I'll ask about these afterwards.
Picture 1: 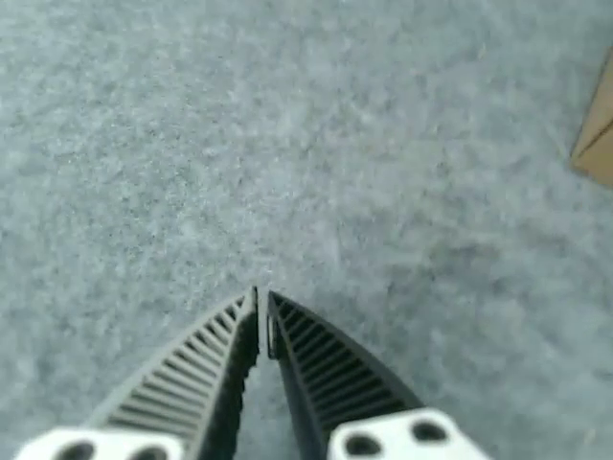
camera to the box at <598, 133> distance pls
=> 7.7 in.
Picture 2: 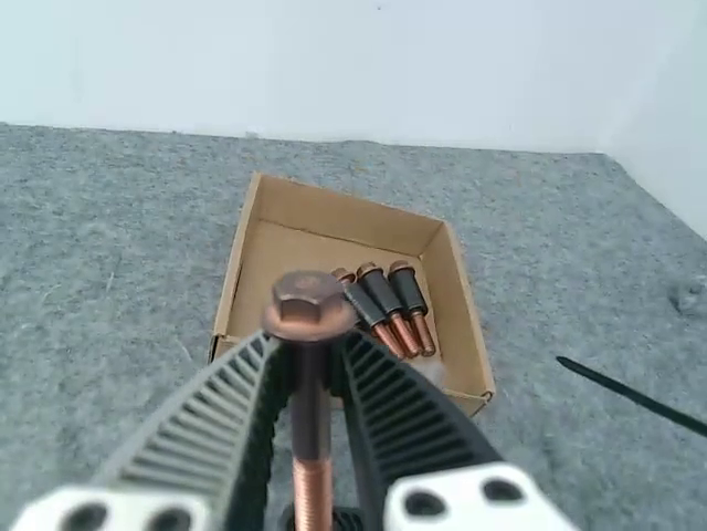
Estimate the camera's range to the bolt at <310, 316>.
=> 4.4 in.
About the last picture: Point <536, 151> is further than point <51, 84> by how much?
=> 9.6 in.
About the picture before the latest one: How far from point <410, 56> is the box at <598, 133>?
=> 4.1 in.
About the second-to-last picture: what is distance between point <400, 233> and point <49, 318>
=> 6.0 in.
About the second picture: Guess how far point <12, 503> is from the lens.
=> 7.5 in.
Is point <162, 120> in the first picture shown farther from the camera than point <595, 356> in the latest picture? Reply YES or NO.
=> NO.
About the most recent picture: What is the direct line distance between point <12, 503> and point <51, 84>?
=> 11.1 in.
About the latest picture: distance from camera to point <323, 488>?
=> 5.5 in.
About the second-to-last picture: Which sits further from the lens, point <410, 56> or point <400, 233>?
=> Point <410, 56>.
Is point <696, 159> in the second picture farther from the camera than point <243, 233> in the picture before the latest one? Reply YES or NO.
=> YES.
